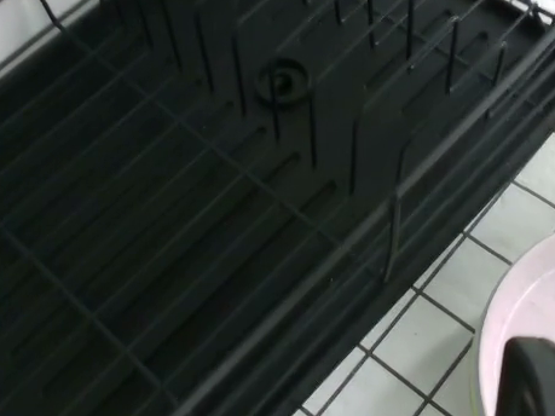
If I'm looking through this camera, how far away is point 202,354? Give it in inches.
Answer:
Depth: 16 inches.
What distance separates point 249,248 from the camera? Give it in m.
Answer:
The depth is 0.44 meters.
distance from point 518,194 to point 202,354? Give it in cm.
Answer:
Just about 22 centimeters.
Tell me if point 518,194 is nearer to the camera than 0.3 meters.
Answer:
No.
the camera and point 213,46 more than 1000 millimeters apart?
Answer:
No.
